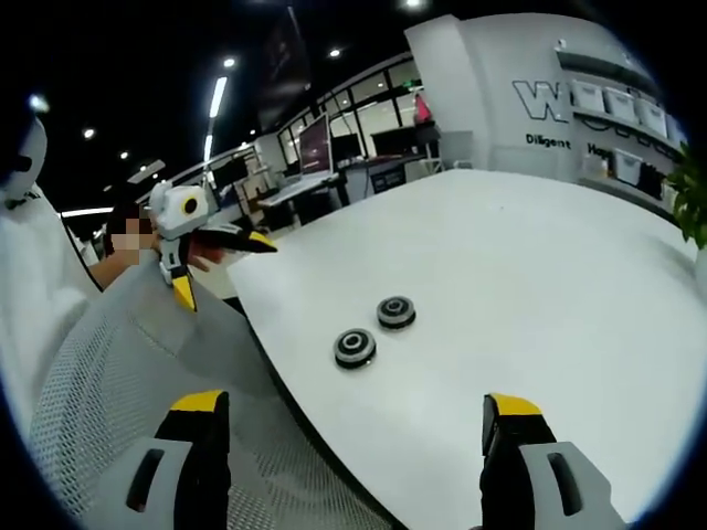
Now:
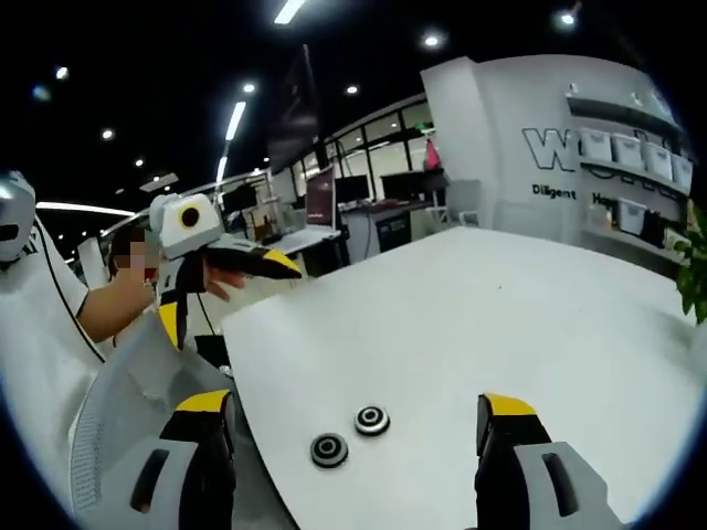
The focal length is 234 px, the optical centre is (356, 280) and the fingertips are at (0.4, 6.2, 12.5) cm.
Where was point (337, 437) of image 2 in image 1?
[362, 331]
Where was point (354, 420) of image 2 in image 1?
[377, 313]
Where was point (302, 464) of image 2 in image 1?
[324, 371]
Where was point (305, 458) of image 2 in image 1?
[328, 361]
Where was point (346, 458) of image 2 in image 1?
[374, 354]
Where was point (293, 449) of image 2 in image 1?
[313, 358]
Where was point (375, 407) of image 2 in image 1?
[398, 298]
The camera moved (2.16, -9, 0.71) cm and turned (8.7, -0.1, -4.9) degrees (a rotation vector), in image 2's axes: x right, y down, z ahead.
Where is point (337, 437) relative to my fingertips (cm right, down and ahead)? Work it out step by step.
Same point in image 1: (362, 331)
Lens distortion: too large to triangulate
Estimated depth ≈ 22.5 cm
Right of the camera ≈ -2.2 cm
Down from the camera ≈ 18.2 cm
Offset = (right, down, depth) - fingertips = (-2.2, 18.2, 22.5) - (0.4, 6.2, 12.5) = (-2.6, 12.0, 10.0) cm
Between the fingers? no
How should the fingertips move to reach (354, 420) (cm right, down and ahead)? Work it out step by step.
Same point in image 1: (377, 313)
Lens distortion: too large to triangulate
Estimated depth ≈ 24.9 cm
Right of the camera ≈ -0.3 cm
Down from the camera ≈ 17.1 cm
Offset = (right, down, depth) - fingertips = (-0.3, 17.1, 24.9) - (0.4, 6.2, 12.5) = (-0.7, 10.9, 12.4) cm
Between the fingers? no
